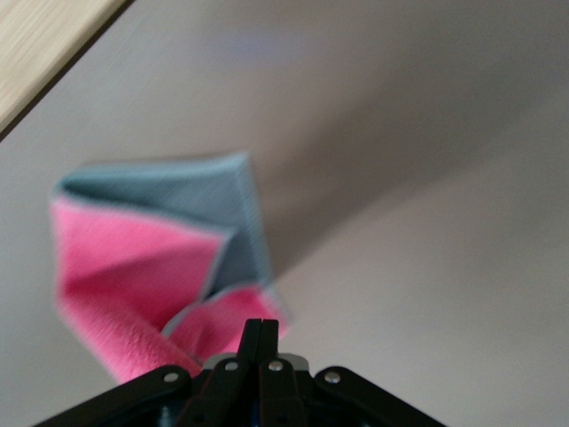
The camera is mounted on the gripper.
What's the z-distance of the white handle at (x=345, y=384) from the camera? No white handle visible.
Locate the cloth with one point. (x=152, y=267)
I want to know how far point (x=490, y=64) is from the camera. About 7.6in.
